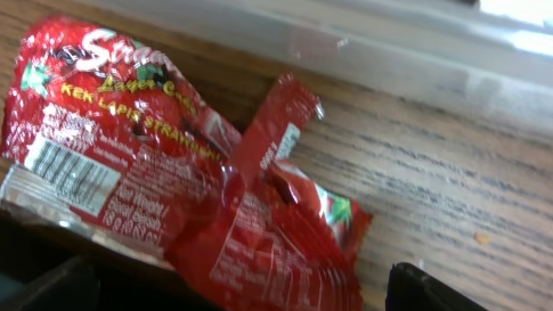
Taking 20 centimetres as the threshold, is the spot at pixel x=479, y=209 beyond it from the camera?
No.
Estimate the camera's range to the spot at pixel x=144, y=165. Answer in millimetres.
Approx. 127 millimetres.
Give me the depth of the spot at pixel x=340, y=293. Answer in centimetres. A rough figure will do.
Approx. 11 centimetres.
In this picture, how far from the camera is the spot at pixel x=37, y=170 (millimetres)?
Approx. 121 millimetres.
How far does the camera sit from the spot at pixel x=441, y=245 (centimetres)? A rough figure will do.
Approx. 14 centimetres.
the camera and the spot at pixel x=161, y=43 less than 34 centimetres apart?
Yes.
